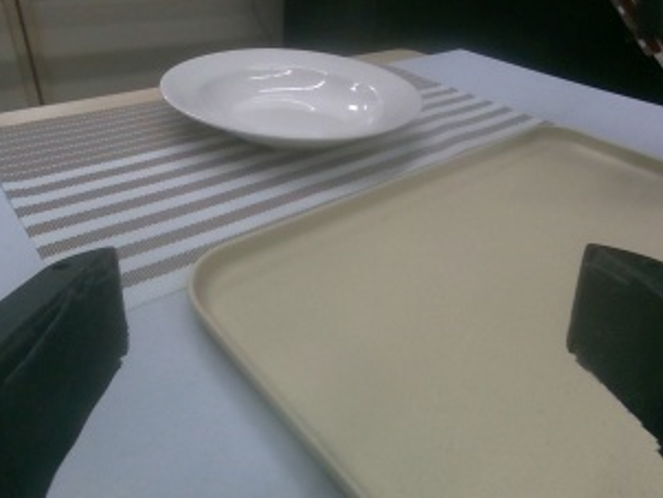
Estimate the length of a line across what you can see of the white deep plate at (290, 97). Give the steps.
True span ~ 20.5 cm
Edge pixels: (160, 89), (421, 107)
Apparent span = sqrt((421 - 160)**2 + (107 - 89)**2) = 262 px
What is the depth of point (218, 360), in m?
0.202
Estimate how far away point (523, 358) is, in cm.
21.1
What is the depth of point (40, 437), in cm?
6.6
